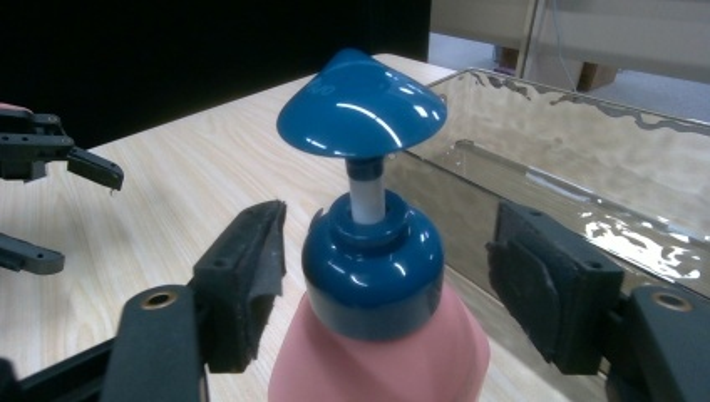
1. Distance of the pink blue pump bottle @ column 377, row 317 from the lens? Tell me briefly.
The camera is 8.7 centimeters from the pink blue pump bottle @ column 377, row 317.
